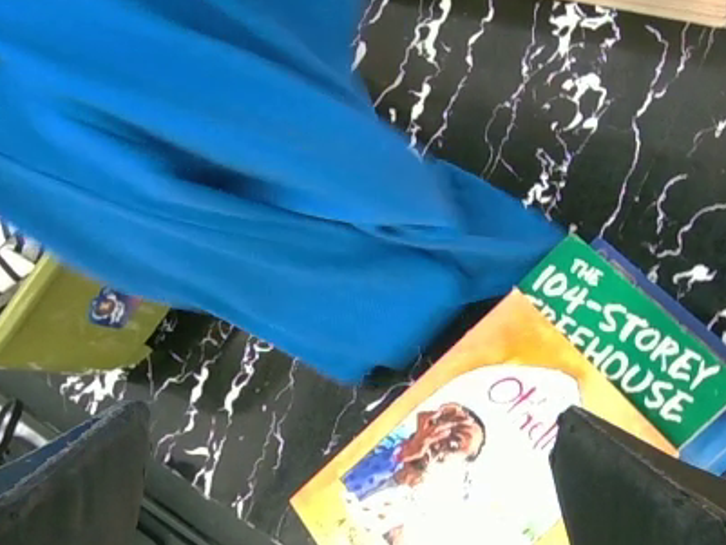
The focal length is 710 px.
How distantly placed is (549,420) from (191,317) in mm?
313

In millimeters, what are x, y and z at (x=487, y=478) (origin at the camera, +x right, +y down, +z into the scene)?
(71, 118, 398)

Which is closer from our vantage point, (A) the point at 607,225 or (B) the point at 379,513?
(B) the point at 379,513

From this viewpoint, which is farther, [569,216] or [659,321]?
[569,216]

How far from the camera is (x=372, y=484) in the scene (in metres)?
0.426

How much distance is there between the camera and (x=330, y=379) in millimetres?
517

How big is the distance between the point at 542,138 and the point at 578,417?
15.53 inches

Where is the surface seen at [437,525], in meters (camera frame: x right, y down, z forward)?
(0.043, 0.147, 0.402)

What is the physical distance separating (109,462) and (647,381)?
32.9 cm

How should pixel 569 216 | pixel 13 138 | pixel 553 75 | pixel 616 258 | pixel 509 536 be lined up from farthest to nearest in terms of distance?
pixel 553 75, pixel 569 216, pixel 616 258, pixel 509 536, pixel 13 138

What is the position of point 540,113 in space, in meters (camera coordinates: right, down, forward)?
(0.124, -0.110, 0.506)

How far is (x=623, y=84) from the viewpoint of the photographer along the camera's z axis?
488 mm

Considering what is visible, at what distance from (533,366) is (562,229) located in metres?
0.115

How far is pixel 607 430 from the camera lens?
4.88 inches

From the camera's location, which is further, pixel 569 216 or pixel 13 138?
pixel 569 216

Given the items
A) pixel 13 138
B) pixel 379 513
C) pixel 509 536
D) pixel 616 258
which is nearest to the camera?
pixel 13 138

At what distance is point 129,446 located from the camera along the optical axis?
136 millimetres

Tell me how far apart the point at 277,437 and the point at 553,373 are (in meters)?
0.220

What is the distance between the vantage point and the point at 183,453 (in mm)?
551

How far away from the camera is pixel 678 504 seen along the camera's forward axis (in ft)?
0.297

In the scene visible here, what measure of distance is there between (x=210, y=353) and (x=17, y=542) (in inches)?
18.93

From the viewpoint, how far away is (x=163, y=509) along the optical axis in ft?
1.804

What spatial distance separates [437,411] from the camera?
42.2 centimetres
